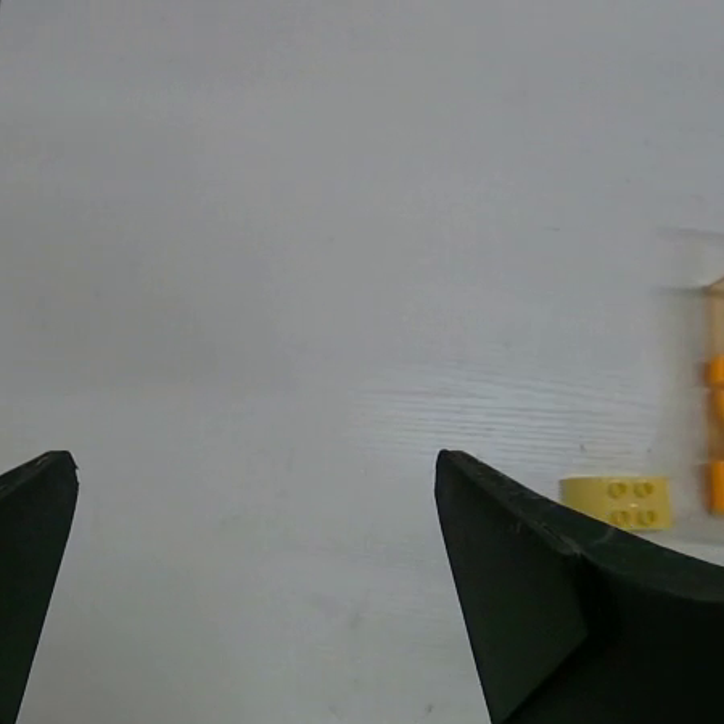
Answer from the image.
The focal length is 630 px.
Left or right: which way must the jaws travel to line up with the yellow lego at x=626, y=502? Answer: right
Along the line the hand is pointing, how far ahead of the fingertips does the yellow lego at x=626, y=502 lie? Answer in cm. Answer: 10.0
